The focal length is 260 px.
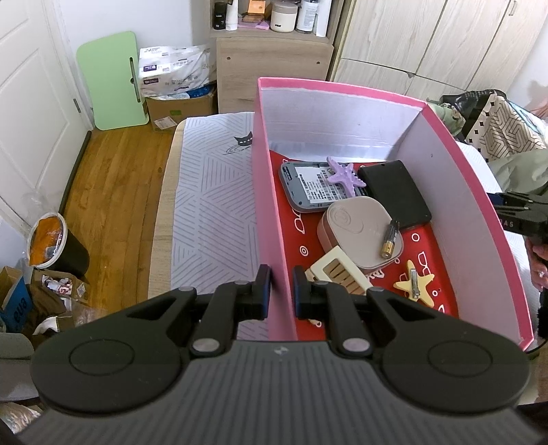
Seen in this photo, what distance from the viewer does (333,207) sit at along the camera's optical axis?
0.790 feet

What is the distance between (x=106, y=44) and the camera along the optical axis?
2.953 feet

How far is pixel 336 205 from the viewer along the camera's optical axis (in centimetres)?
24.3

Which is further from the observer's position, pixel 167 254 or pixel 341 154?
pixel 341 154

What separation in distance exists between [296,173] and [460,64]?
1.255 m

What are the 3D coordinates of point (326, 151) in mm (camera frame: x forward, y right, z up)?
(316, 60, 76)

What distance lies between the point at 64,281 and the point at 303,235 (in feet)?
3.388

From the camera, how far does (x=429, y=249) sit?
26.3 cm

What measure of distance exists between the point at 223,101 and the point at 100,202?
78.7 cm

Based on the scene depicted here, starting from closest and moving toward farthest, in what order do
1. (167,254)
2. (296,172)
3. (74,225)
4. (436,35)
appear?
1. (167,254)
2. (296,172)
3. (436,35)
4. (74,225)

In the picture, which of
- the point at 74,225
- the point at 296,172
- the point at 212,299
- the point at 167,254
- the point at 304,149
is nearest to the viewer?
the point at 212,299

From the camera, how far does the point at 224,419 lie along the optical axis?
0.121ft

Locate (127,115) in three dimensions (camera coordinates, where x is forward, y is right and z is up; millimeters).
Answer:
(1263, -903, 576)

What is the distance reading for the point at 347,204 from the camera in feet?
0.809

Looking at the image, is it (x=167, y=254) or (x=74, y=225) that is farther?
(x=74, y=225)

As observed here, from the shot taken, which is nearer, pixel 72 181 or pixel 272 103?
pixel 272 103

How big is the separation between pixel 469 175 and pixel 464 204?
0.106 ft

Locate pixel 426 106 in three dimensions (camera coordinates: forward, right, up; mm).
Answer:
(264, 186, 132)

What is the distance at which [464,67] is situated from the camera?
2.845ft

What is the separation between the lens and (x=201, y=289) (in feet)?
0.743

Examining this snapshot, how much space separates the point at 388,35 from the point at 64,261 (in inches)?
61.80

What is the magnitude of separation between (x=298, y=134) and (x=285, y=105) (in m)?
0.042

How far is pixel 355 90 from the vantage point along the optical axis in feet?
0.821
